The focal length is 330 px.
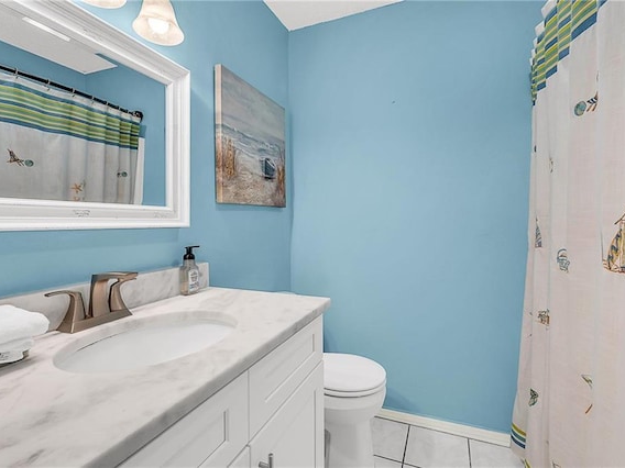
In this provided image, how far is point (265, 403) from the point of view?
778mm

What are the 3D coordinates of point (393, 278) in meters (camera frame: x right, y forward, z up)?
(0.47, 1.88, -0.26)

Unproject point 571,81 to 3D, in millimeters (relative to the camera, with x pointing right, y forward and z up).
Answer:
(811, 1020, 477)

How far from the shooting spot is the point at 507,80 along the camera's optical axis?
1.63 m

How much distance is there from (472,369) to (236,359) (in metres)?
1.55

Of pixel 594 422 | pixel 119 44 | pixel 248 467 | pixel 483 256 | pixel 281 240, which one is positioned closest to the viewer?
pixel 248 467

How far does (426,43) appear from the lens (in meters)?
1.79

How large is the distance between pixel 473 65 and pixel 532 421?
1682mm

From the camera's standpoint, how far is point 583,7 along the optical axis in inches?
37.7

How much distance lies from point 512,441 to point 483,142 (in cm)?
148

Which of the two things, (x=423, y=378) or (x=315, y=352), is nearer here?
(x=315, y=352)

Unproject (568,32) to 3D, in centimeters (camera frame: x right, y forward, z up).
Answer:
(85, 109, 67)

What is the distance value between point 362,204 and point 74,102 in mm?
1419

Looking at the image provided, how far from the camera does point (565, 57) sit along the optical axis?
1.13 m

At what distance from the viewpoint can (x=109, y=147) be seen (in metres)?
1.01

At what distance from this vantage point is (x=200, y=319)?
102 cm

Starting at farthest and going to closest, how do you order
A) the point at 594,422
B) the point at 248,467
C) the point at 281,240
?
the point at 281,240, the point at 594,422, the point at 248,467

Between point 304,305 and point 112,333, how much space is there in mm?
536

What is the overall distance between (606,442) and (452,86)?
160 centimetres

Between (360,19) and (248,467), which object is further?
(360,19)

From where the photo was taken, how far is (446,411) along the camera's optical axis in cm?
178

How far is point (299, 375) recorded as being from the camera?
3.15 ft
